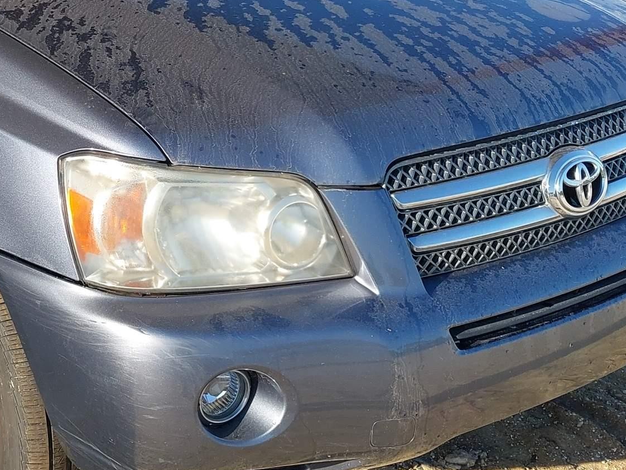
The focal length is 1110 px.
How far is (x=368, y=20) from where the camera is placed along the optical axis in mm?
2457

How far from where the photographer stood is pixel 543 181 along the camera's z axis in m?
2.30

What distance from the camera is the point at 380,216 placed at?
2.08 m

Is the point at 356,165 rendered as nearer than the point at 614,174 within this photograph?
Yes

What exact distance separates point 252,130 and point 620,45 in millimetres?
1020

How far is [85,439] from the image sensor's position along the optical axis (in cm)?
211

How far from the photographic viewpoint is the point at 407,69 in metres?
2.26

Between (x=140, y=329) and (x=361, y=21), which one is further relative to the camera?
(x=361, y=21)

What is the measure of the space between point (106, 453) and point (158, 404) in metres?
0.19

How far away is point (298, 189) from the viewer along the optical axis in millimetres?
2059

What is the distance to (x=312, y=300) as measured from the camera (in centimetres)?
204

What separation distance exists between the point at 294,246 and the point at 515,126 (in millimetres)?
534

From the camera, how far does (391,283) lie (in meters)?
2.08

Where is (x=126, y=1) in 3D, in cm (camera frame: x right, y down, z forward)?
(-42, -53, 246)

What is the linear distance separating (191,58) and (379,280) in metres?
0.59

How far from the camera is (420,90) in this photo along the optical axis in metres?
2.21

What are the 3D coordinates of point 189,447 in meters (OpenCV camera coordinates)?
(-0.23, 0.38, 2.04)

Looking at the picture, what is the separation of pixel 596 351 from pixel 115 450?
3.27ft

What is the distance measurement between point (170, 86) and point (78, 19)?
374 mm

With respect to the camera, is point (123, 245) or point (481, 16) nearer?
point (123, 245)

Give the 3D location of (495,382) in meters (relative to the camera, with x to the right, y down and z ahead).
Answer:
(0.34, 0.27, 2.20)
